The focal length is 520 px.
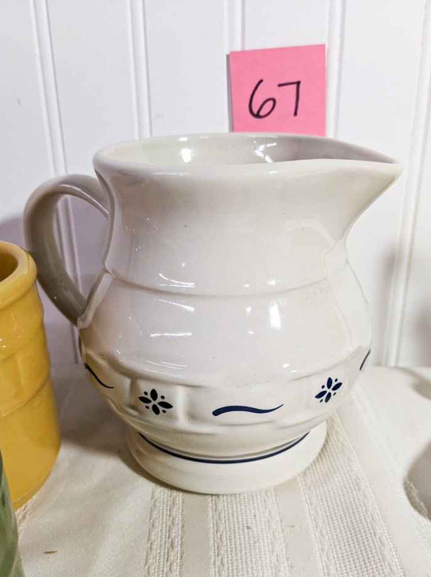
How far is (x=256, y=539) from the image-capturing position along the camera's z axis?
0.33 metres

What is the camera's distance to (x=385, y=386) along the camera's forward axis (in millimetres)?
493

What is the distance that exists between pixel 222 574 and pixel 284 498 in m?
0.07

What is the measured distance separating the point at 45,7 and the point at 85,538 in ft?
1.31

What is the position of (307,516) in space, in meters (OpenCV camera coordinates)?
(0.06, 0.15, 0.34)

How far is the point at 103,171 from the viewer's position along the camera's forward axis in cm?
30

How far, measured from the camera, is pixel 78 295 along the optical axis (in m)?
0.40

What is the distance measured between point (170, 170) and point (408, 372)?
1.18 feet

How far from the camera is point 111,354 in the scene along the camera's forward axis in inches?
12.5

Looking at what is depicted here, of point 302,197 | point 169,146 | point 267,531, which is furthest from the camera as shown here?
point 169,146

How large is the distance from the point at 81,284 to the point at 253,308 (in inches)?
10.5

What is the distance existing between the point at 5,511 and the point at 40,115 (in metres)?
0.34

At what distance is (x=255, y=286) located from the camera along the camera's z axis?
0.95ft

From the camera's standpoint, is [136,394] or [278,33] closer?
[136,394]

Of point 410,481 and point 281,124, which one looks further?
point 281,124

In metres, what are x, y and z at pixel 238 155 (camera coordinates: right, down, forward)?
(0.02, -0.11, 0.41)

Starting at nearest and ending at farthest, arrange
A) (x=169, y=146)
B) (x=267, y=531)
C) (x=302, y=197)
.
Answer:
(x=302, y=197) → (x=267, y=531) → (x=169, y=146)

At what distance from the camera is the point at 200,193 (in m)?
0.27

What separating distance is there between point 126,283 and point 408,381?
1.04 feet

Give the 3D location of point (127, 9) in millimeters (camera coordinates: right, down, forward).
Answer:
(-71, -225, 420)

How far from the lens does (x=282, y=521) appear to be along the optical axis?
34 centimetres

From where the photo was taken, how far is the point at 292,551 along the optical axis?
12.5 inches

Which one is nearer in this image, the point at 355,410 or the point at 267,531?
the point at 267,531
